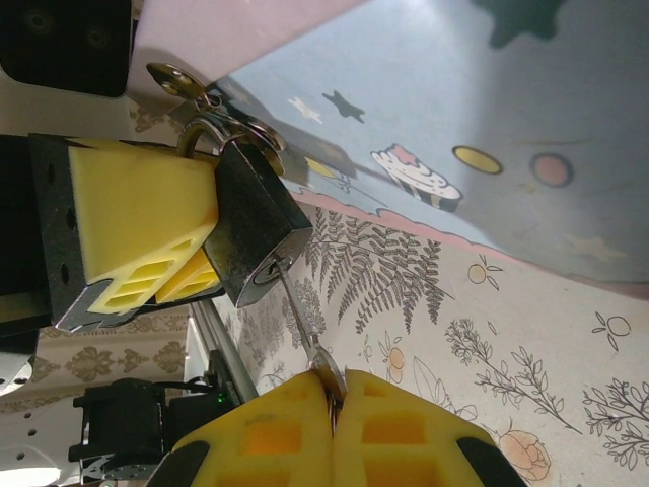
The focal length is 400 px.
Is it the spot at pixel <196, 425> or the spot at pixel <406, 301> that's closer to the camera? The spot at pixel <406, 301>.
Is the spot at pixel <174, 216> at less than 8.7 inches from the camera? Yes.
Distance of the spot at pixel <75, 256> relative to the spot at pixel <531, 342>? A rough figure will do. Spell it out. Six inches.
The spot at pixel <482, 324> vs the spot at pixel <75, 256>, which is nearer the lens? The spot at pixel <75, 256>.
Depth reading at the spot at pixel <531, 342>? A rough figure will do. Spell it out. Five inches.
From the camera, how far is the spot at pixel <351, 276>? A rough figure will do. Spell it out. Nine inches.
